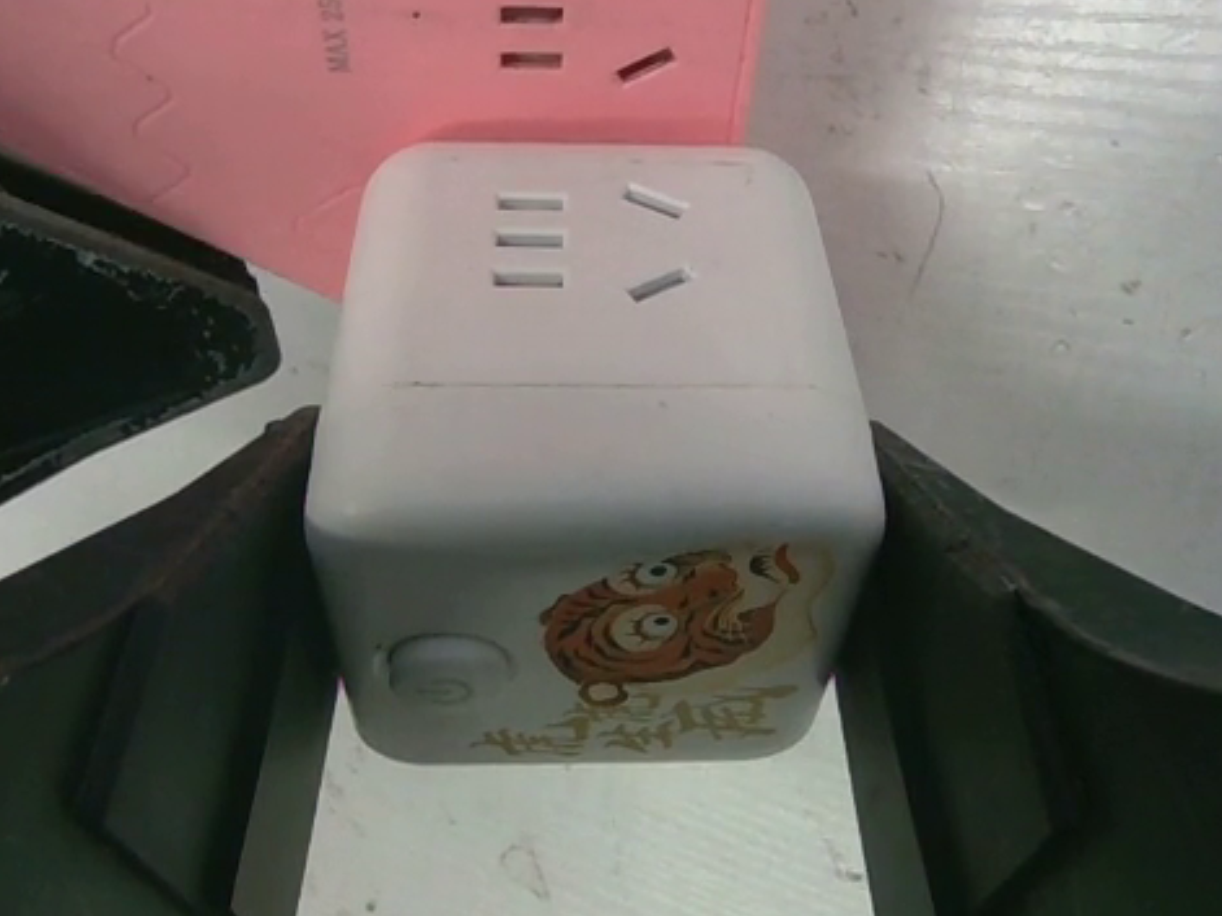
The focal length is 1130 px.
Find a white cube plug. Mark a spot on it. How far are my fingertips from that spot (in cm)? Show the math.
Where the fingertips would meet: pixel (588, 435), depth ≈ 14.9 cm
White cube plug: pixel (598, 426), depth ≈ 10.8 cm
Ahead = object depth − fingertip depth = 10.8 − 14.9 = -4.1 cm
Right of the fingertips ≈ 0.2 cm
Down from the fingertips ≈ -0.6 cm
Straight-line distance = √(ahead² + right² + down²) = √((-4.1)² + 0.2² + (-0.6)²) = 4.1 cm
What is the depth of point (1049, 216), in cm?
17.5
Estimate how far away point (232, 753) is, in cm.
9.6
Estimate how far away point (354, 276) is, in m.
0.13
